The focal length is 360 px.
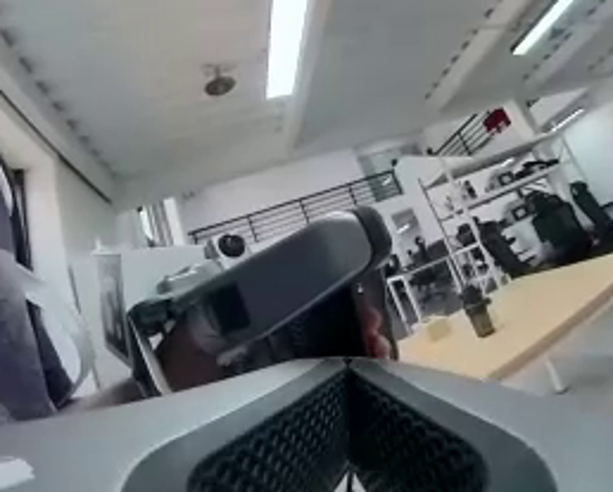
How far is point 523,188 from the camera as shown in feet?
12.368

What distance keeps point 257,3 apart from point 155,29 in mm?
665

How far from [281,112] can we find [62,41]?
202.8 cm

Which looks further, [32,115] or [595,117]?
[595,117]

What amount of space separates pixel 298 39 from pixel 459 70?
7.751 feet

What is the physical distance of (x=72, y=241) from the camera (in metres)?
2.545

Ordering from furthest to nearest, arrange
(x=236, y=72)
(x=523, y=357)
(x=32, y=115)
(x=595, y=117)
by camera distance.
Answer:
(x=595, y=117) → (x=236, y=72) → (x=32, y=115) → (x=523, y=357)

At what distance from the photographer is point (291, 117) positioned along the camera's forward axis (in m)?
3.103

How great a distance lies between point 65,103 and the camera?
7.361ft

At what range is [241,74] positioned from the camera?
2610mm

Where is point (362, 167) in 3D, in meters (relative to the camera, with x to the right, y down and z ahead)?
(0.701, -0.981, 4.430)

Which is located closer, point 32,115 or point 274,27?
point 274,27

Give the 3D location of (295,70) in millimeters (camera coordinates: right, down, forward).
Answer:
(-87, -1124, 2141)

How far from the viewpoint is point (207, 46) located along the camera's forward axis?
7.197 feet

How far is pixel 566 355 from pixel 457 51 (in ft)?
9.900

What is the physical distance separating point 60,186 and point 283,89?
1.847 m

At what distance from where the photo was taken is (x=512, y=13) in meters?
2.445

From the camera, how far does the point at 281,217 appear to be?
437.3cm

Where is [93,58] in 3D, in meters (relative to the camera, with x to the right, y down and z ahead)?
(-1.393, -1.133, 1.950)

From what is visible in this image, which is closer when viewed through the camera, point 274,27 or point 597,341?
point 274,27

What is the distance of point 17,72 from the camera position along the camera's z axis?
1754 mm

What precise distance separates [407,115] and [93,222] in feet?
11.466

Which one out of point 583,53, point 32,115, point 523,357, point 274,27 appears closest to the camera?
point 523,357
